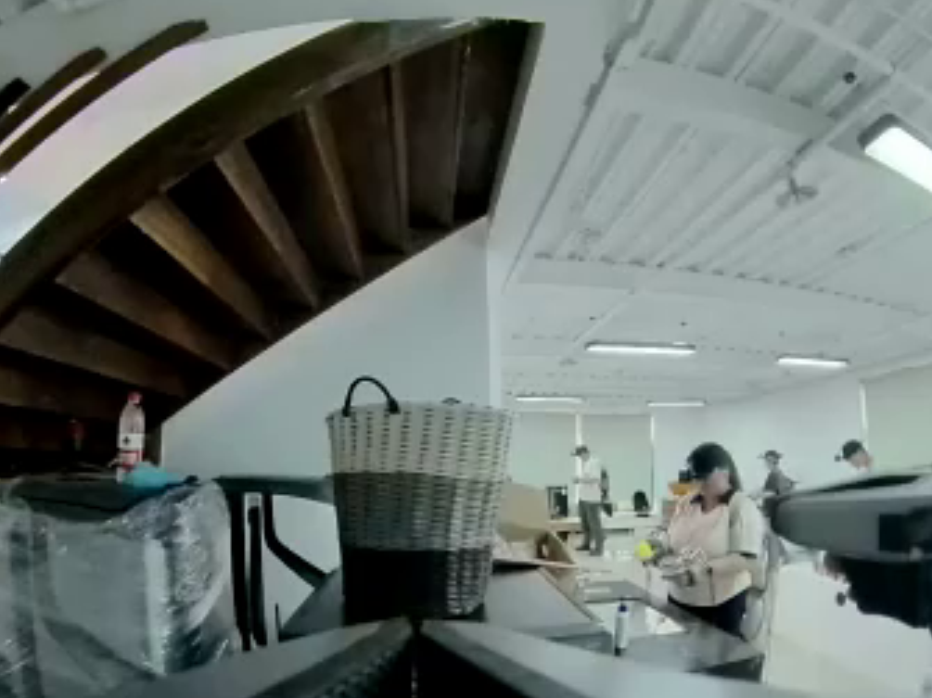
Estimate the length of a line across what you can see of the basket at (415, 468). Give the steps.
True size ≈ 33.7 cm
Edge pixels: (336, 500), (503, 491)
Size in pixels = √((503 - 336)² + (500 - 491)²) = 167 px
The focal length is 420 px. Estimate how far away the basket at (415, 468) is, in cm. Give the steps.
Depth = focal length · true size / size in pixels = 420 · 33.7 / 167 = 84.8 cm
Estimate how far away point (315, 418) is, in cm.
211.0
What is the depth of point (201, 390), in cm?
212.8
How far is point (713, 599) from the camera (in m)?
1.483
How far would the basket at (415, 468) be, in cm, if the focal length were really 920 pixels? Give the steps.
Depth = focal length · true size / size in pixels = 920 · 33.7 / 167 = 185.7 cm
